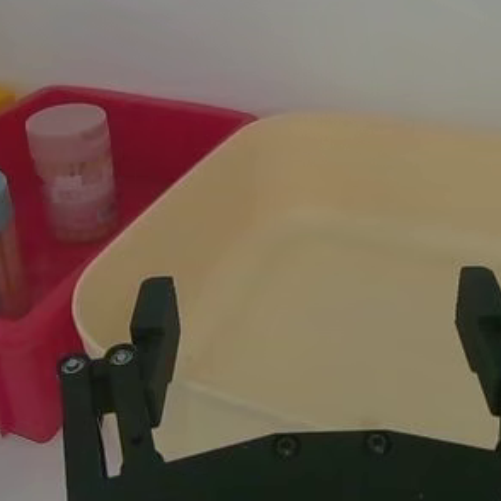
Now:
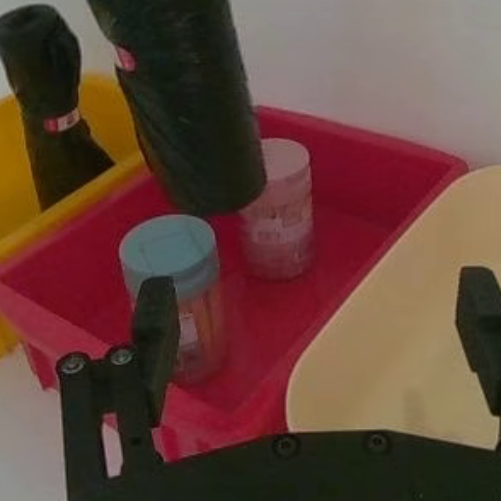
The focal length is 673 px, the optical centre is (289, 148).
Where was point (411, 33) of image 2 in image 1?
[197, 1]
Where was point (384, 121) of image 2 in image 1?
[179, 89]
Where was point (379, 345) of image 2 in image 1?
[173, 270]
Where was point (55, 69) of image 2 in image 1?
out of view
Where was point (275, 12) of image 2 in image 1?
out of view
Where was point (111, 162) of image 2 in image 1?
out of view
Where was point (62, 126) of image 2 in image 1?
out of view
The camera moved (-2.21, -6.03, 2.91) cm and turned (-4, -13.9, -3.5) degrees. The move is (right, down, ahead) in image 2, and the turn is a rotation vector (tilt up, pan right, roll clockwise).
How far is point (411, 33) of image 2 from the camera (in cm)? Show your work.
In image 1: (197, 1)
Lens distortion: small
Corrected for the turn = (197, 1) rotated by (4, 13.9, 3.5) degrees = (372, -49)
Shift in y = -49 − 33 = -82 px
Pixels from centre = -49 − 148 = -197 px
Depth = (focal length × move down − pixels from centre × move ahead) ÷ shift = (673 × (-6.03) − (-197) × 2.91) ÷ (-82) = (-4058.19 − (-573.27)) ÷ (-82) = -3484.92 ÷ (-82) = 42.5 cm
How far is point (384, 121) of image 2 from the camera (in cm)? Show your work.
In image 1: (179, 89)
Lens distortion: small
Corrected for the turn = (179, 89) rotated by (4, 13.9, 3.5) degrees = (348, 40)
Shift in y = 40 − 121 = -81 px
Pixels from centre = 40 − 148 = -108 px
Depth = (focal length × move down − pixels from centre × move ahead) ÷ shift = (673 × (-6.03) − (-108) × 2.91) ÷ (-81) = (-4058.19 − (-314.28)) ÷ (-81) = -3743.91 ÷ (-81) = 46.2 cm
